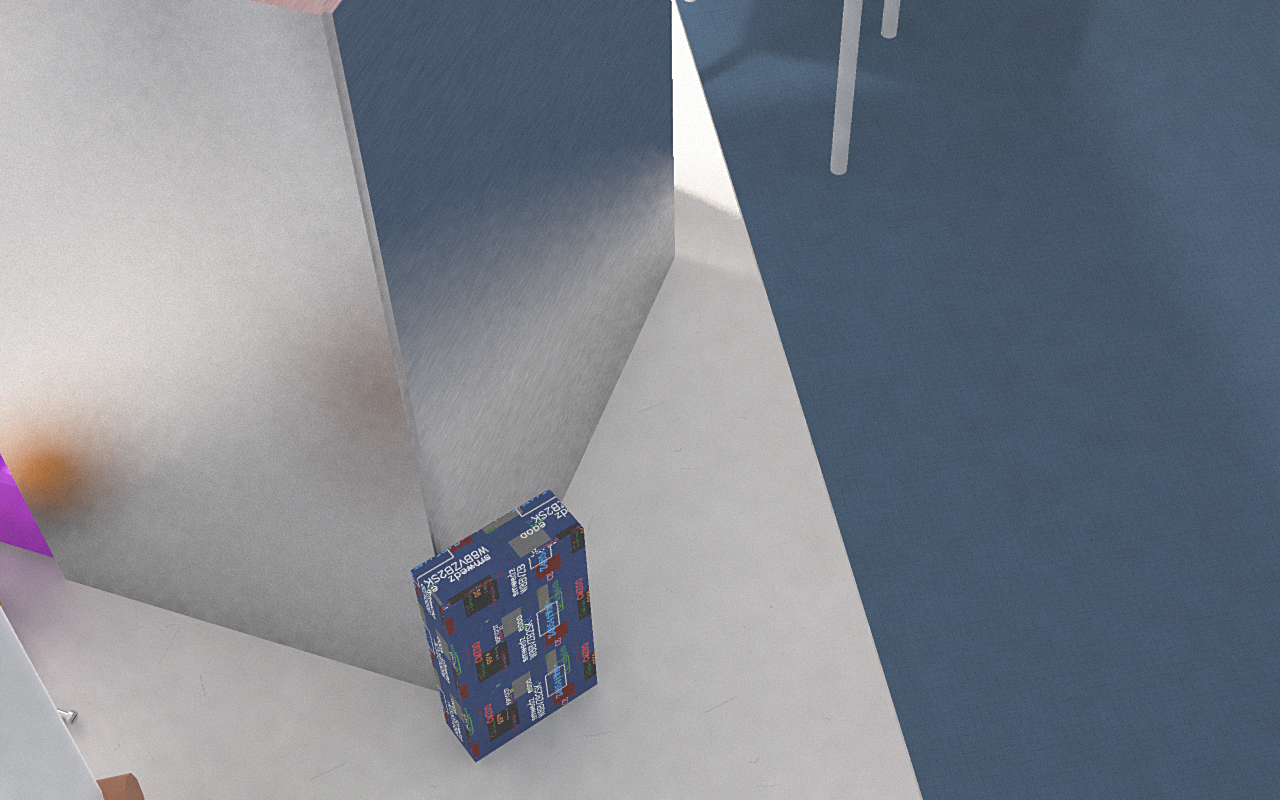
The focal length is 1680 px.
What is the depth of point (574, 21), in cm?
100.9
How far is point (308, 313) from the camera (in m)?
0.866
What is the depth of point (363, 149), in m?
0.766
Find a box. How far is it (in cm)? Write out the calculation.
Position in the image: (509, 623)
Opposite edges: (434, 671), (587, 581)
Apparent size = sqrt((587 - 434)^2 + (671 - 581)^2) = 178 px
True size ≈ 11.2 cm
Distance from the camera = focal length * true size / apparent size = 1680 * 11.2 / 178 = 105.7 cm
